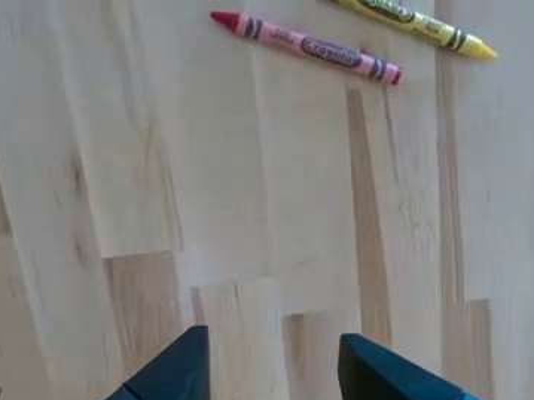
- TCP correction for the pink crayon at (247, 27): left 0.008 m / up 0.082 m
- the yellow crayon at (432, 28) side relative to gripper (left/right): right
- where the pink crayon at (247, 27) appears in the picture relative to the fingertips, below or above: above
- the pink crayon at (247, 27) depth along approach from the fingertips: 0.156 m
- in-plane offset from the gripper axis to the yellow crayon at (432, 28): right 0.079 m / up 0.082 m
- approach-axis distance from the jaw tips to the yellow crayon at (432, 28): 0.154 m
